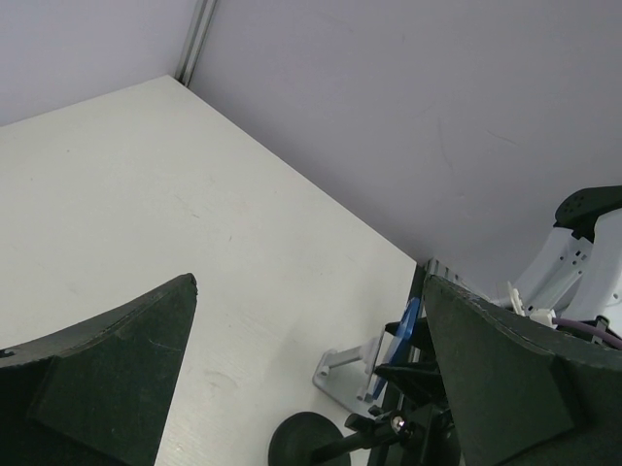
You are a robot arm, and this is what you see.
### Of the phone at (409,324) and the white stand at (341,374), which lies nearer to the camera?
phone

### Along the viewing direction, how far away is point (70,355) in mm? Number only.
74

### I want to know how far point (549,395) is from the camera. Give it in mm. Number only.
71

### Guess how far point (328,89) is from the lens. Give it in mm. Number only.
788

